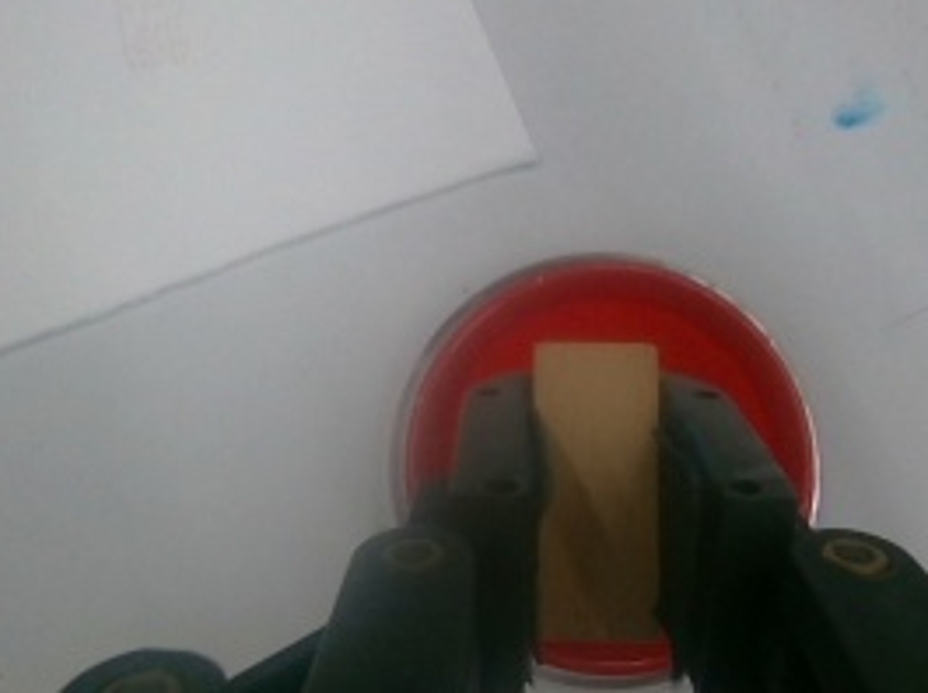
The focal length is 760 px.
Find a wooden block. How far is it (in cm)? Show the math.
Location: (593, 376)
Endpoints: (595, 344), (595, 638)
Apparent span = 638 - 344 = 294 px
True span: about 3.6 cm
Distance from the camera = focal length * true span / apparent span = 760 * 3.6 / 294 = 9.3 cm
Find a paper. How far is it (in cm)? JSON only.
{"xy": [57, 152], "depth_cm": 15.0}
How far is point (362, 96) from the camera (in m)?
0.158
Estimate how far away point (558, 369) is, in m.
0.097
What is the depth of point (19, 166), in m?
0.149
